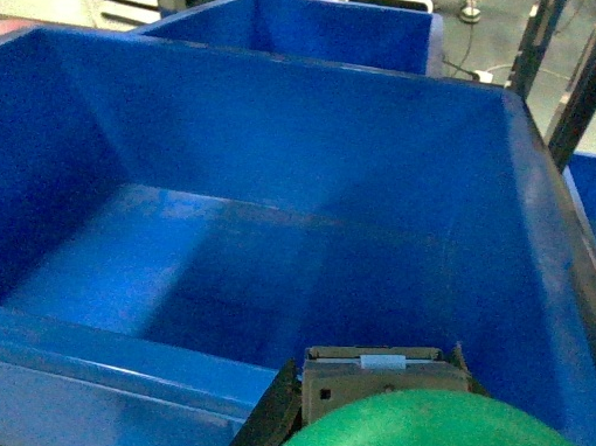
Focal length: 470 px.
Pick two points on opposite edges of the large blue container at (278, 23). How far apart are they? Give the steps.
Physical span ~ 35.5 cm
Opposite edges: (186, 11), (441, 46)
Apparent span = sqrt((441 - 186)**2 + (46 - 11)**2) = 257 px
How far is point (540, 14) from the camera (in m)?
0.76
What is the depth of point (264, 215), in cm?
53.2
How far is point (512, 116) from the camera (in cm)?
37.9
